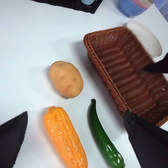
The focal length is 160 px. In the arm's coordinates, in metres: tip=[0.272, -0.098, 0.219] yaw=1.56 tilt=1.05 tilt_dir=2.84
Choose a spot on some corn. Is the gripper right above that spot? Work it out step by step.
Corn: pixel (65, 138)
Going straight down, the gripper lands at: (25, 160)
Error right in the picture ≈ 0.052 m
Error up in the picture ≈ 0.030 m
Picture right, in the arm's axes = (cos(yaw), sin(yaw)) = (cos(1.56), sin(1.56)) = (0.011, 1.000)
Picture up, in the arm's axes = (-sin(yaw), cos(yaw)) = (-1.000, 0.011)
Move = error right * picture right + error up * picture up = 0.052 * (0.011, 1.000) + 0.030 * (-1.000, 0.011) = (-0.029, 0.052) m
Target = tip + move = (0.272, -0.098) + (-0.029, 0.052) = (0.243, -0.046) m
Length of the move = sqrt((-0.029)^2 + 0.052^2) = 0.060 m
Lined up (within 0.02 m)? 0.060 >= 0.02, so no
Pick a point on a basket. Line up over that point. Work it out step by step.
Basket: pixel (129, 70)
Going straight down, the gripper lands at: (25, 160)
Error right in the picture ≈ 0.270 m
Error up in the picture ≈ 0.277 m
Picture right, in the arm's axes = (cos(yaw), sin(yaw)) = (cos(1.56), sin(1.56)) = (0.011, 1.000)
Picture up, in the arm's axes = (-sin(yaw), cos(yaw)) = (-1.000, 0.011)
Move = error right * picture right + error up * picture up = 0.270 * (0.011, 1.000) + 0.277 * (-1.000, 0.011) = (-0.274, 0.273) m
Target = tip + move = (0.272, -0.098) + (-0.274, 0.273) = (-0.002, 0.175) m
Length of the move = sqrt((-0.274)^2 + 0.273^2) = 0.387 m
Already lined up (within 0.02 m)? 0.387 >= 0.02, so no
